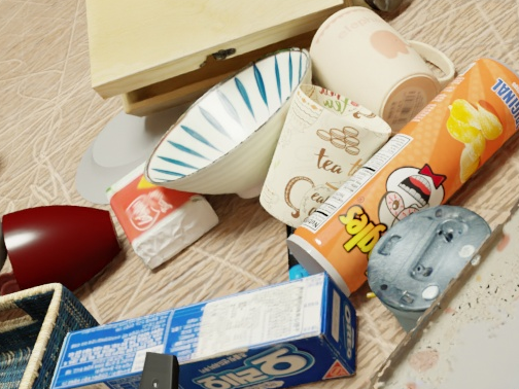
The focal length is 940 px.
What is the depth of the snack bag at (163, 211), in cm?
86.0
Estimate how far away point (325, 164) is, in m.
0.72
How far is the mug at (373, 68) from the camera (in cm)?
81.9
